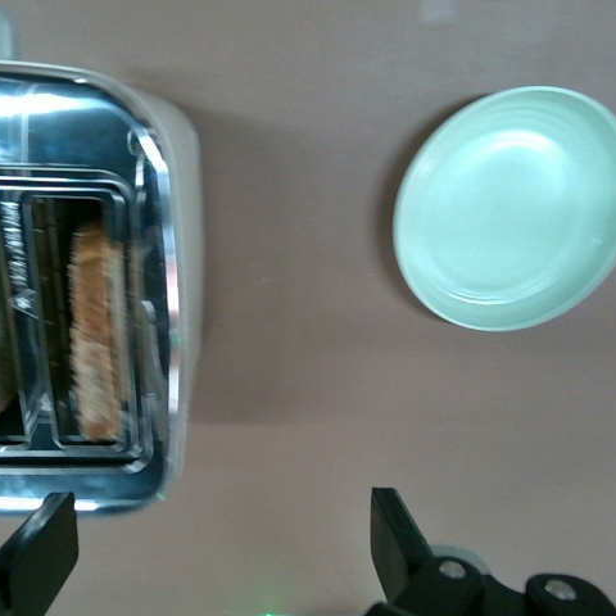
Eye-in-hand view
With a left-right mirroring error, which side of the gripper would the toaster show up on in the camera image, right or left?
Right
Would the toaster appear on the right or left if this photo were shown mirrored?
Right
